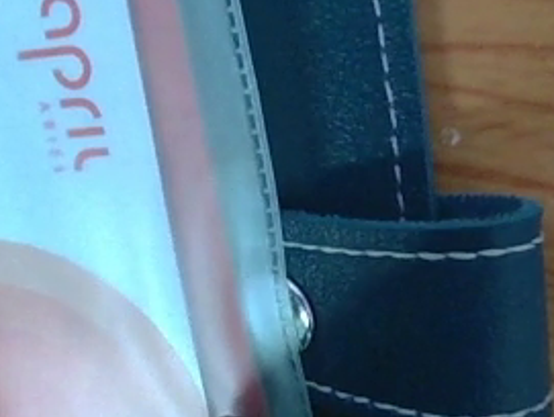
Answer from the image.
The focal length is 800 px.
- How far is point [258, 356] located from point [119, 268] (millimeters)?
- About 18 millimeters.
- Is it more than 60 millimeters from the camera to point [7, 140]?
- Yes.
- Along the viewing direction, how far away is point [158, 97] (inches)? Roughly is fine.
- About 3 inches.
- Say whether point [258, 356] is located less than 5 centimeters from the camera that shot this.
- No.
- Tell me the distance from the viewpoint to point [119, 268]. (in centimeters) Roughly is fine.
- About 9 centimeters.
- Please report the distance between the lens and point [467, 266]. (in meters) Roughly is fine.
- About 0.07 meters.
